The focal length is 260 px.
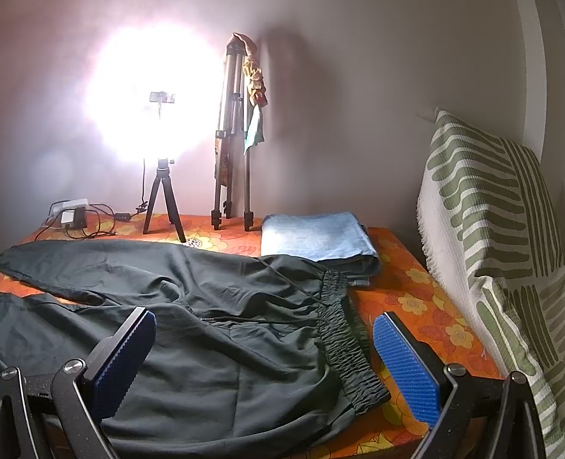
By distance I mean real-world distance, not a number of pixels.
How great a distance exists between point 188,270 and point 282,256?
0.178m

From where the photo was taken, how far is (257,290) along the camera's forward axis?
1.410 ft

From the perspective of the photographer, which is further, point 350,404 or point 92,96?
point 92,96

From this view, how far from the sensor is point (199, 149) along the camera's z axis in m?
0.662

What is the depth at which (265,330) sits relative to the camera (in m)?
0.351

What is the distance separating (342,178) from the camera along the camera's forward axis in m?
0.734

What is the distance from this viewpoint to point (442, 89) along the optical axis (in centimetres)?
60.7

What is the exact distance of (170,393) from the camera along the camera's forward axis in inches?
9.75

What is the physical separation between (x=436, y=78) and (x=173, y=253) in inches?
33.80

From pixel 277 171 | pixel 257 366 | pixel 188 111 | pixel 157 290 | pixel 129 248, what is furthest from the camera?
pixel 277 171

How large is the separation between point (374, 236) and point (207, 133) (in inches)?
21.59

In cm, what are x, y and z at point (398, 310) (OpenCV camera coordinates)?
(22.5, 15.2, 45.3)

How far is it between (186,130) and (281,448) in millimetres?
700

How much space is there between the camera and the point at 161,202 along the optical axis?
2.388 ft

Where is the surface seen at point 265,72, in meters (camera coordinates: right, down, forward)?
(-0.036, -0.409, 0.597)

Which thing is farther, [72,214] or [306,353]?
[72,214]

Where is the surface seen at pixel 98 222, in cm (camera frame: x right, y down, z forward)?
(-54.2, -2.7, 64.5)

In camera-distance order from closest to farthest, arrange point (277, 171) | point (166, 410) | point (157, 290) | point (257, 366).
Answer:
point (166, 410)
point (257, 366)
point (157, 290)
point (277, 171)

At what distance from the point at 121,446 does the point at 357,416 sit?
10.24 inches

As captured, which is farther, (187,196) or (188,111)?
(187,196)

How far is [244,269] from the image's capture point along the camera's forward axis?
48.6 centimetres

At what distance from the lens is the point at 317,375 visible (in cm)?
28.1

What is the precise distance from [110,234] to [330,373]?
62.3cm
